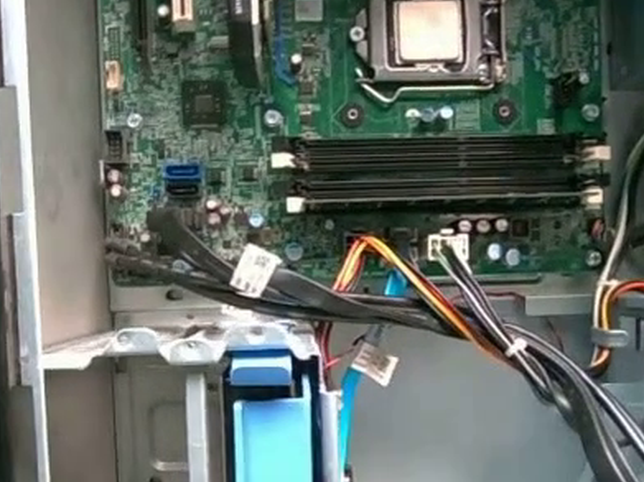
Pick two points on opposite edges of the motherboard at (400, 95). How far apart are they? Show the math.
Real size ≈ 24.2 cm
Opposite edges: (104, 95), (602, 95)
Size in the image = 602 - 104 = 498 px
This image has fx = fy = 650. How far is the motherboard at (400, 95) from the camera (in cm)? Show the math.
Depth = focal length × real size / size in the image = 650 × 24.2 / 498 = 31.6 cm
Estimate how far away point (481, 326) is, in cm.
27.1
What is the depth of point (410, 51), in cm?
31.0
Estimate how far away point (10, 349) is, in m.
0.163
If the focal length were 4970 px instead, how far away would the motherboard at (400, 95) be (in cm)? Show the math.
Depth = focal length × real size / size in the image = 4970 × 24.2 / 498 = 241.5 cm
